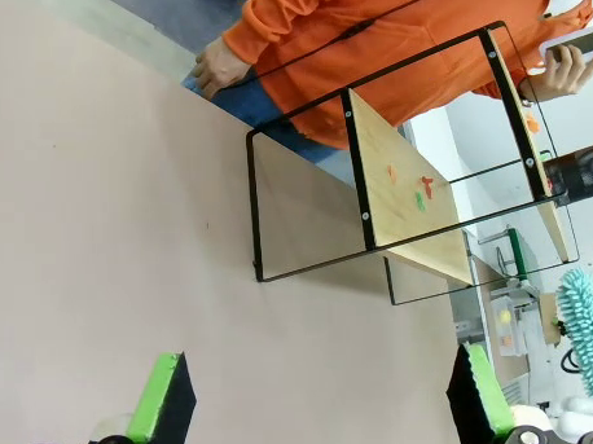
nearer of point <203, 233> and point <86, 141>: Point <86, 141>.
nearer of point <499, 262> and point <66, 385>: Point <66, 385>.
nearer of point <39, 372> and point <43, 194>: Point <39, 372>.
point <17, 132> z-depth: 35.2 cm.
point <43, 194> distance from point <39, 372>: 14.8 cm.
point <499, 262> to point <86, 141> straight line: 274.2 cm.
